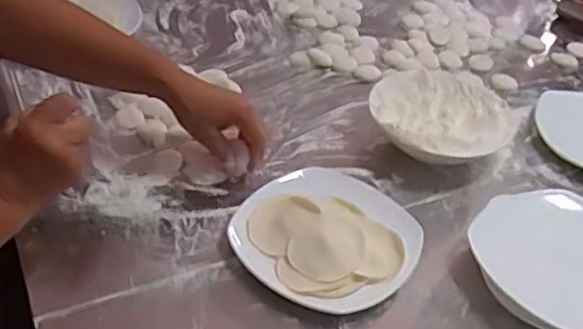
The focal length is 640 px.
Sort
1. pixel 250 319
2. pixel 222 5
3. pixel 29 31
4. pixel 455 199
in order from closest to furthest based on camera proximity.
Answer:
pixel 250 319, pixel 29 31, pixel 455 199, pixel 222 5

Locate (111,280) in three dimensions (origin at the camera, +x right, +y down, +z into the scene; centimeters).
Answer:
(-16.9, 11.0, 60.3)

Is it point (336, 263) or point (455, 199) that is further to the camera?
point (455, 199)

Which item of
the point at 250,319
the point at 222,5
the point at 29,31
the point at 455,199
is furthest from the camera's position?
the point at 222,5

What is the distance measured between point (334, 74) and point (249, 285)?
0.392 meters

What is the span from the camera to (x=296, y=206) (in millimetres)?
665

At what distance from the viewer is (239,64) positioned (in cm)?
91.0

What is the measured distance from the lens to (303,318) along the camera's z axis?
0.587 metres

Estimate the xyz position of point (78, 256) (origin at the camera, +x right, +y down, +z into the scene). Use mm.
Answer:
(-207, 89, 624)

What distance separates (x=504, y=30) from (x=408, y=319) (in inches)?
24.16

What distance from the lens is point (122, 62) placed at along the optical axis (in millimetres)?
670

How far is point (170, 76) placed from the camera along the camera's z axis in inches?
26.48

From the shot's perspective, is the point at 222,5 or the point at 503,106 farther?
the point at 222,5

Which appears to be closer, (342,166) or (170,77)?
(170,77)

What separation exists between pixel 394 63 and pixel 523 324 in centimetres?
44.5

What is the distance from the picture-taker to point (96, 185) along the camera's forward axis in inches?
27.49

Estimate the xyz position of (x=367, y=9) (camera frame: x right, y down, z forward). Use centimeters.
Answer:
(12.7, -26.0, 108.3)

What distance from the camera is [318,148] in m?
0.783

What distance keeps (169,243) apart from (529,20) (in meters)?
0.813

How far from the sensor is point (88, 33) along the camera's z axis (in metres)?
0.654

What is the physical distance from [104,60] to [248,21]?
1.266 ft

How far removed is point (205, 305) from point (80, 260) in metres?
0.133

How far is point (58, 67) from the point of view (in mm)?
684
